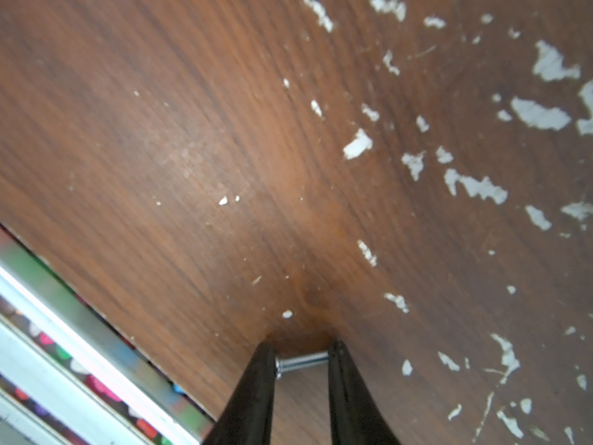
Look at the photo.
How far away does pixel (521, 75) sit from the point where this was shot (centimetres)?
Maybe 7.0 centimetres.
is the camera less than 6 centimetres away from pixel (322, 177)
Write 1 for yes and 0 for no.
0
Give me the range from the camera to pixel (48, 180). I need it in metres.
Close to 0.081 metres.
